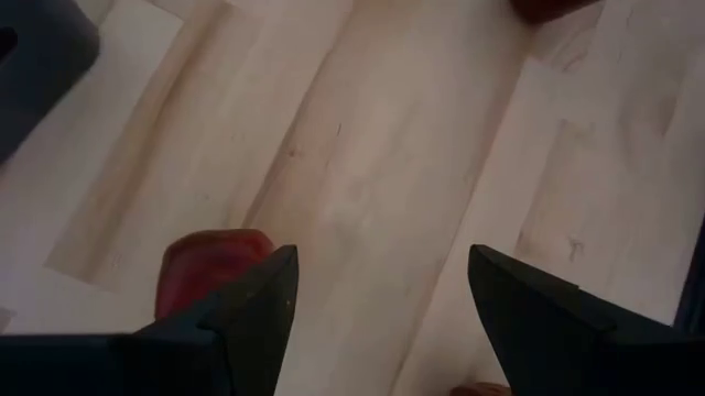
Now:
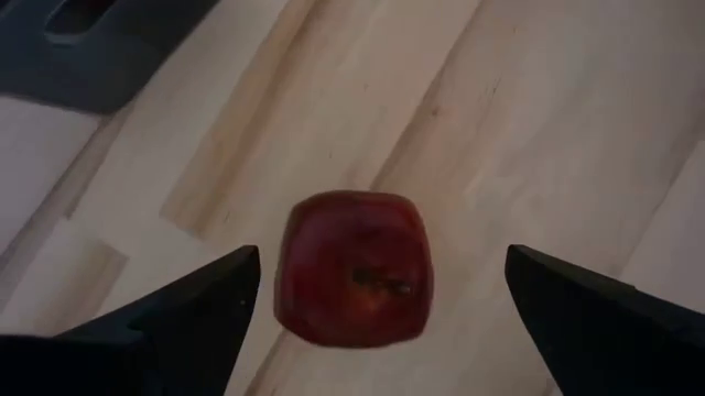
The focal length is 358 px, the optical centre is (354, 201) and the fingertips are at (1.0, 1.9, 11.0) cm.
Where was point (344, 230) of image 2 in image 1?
[204, 266]
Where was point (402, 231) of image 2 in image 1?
[252, 260]
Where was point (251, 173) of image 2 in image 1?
[135, 219]
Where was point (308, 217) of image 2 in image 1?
[176, 257]
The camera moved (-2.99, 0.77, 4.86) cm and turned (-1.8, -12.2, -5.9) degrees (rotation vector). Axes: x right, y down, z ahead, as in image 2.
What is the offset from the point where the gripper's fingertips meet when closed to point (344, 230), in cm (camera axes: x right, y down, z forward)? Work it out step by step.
In image 1: (204, 266)
Lens distortion: small
Corrected for the turn = (204, 266) rotated by (1.8, 12.2, 5.9) degrees = (283, 240)
Shift in x = 283 - 344 = -61 px
Pixels from centre = 283 - 354 = -71 px
Depth = (focal length * move right - pixels from centre * move ahead) / shift = (358 * (-2.99) - (-71) * 4.86) / (-61) = (-1070.42 - (-345.06)) / (-61) = -725.36 / (-61) = 11.9 cm
Right of the camera = (x - centre x) * depth / focal length = (344 - 354) * 11.9 / 358 = -0.3 cm
Down from the camera = (y - centre y) * depth / focal length = (230 - 201) * 11.9 / 358 = 1.0 cm
From the fingertips = (right, down, depth) - fingertips = (-0.3, 1.0, 11.9) - (1.0, 1.9, 11.0) = (-1.3, -0.9, 0.9) cm
Between the fingers? maybe
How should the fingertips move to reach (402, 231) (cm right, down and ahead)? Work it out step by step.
In image 1: (252, 260)
Lens distortion: small
Corrected for the turn = (252, 260) rotated by (1.8, 12.2, 5.9) degrees = (326, 240)
Shift in x = 326 - 402 = -76 px
Pixels from centre = 326 - 354 = -28 px
Depth = (focal length * move right - pixels from centre * move ahead) / shift = (358 * (-2.99) - (-28) * 4.86) / (-76) = (-1070.42 - (-136.08)) / (-76) = -934.34 / (-76) = 12.3 cm
Right of the camera = (x - centre x) * depth / focal length = (402 - 354) * 12.3 / 358 = 1.6 cm
Down from the camera = (y - centre y) * depth / focal length = (231 - 201) * 12.3 / 358 = 1.0 cm
From the fingertips = (right, down, depth) - fingertips = (1.6, 1.0, 12.3) - (1.0, 1.9, 11.0) = (0.6, -0.9, 1.3) cm
Between the fingers? no
